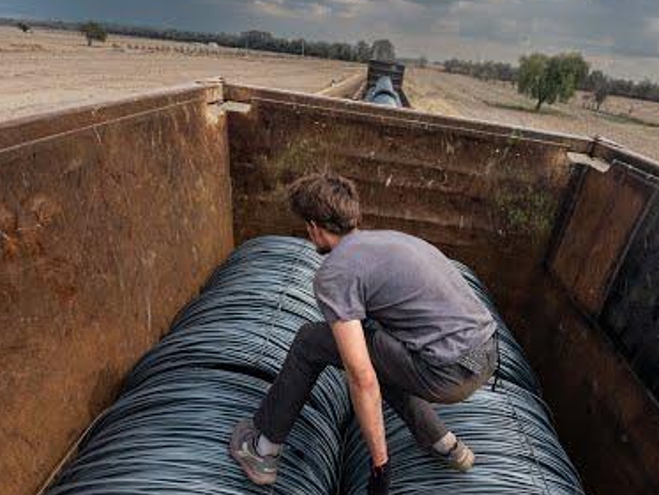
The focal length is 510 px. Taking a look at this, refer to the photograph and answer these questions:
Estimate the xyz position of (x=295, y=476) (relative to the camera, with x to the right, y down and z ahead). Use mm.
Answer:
(-144, 1071, 2471)

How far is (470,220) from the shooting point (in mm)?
4178

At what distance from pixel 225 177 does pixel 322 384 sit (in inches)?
78.9

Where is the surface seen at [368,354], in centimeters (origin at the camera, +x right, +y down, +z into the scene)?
(18, 47, 225)

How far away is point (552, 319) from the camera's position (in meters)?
3.87

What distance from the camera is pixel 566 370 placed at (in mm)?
3534

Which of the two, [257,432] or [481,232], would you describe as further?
[481,232]

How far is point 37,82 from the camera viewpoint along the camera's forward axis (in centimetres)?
3768

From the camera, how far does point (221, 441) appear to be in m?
2.50

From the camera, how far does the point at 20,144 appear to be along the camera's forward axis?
221 centimetres

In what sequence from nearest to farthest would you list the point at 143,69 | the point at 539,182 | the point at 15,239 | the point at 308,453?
the point at 15,239 < the point at 308,453 < the point at 539,182 < the point at 143,69

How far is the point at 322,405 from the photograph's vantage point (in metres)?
2.95

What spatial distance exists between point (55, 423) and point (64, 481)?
11.4 inches

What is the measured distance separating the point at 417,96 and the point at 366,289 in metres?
51.2

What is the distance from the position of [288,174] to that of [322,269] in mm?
2300

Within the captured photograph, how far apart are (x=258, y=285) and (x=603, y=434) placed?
2.38 metres

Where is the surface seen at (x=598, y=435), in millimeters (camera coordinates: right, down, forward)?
(1680, 1173, 3046)

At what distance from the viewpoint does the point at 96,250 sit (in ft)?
8.88

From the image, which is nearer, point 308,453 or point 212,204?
point 308,453

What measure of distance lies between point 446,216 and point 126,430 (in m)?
2.79

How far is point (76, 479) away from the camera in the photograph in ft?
7.65

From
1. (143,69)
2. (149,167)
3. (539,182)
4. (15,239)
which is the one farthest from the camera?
(143,69)

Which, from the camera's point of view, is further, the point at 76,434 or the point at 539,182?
the point at 539,182
